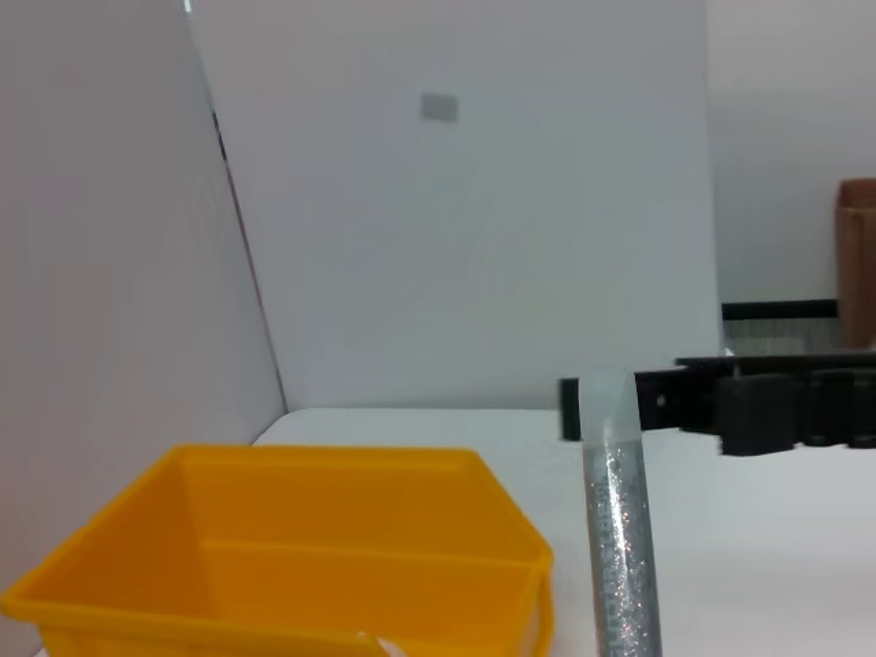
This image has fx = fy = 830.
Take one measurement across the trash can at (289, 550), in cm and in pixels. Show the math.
Physical size: about 24.2 cm
Endpoints: (54, 550), (550, 550)
Size in pixels = 550 - 54 = 496 px
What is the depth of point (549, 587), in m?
0.424
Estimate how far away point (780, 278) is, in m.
2.577
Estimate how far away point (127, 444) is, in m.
0.600
